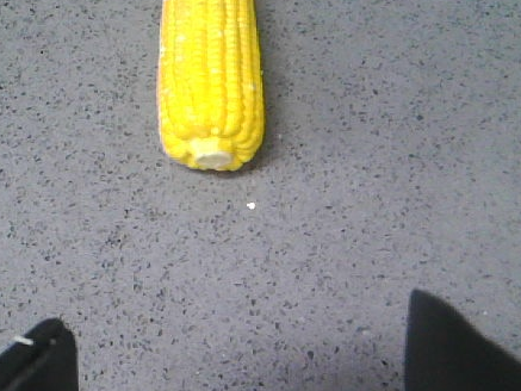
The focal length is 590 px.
- Which way and how far, horizontally and vertically, to line the fingers up with the corn?
- left 0.016 metres and up 0.031 metres
- Looking down the gripper's axis, how far ahead of the tips is the corn?
- approximately 0.177 metres
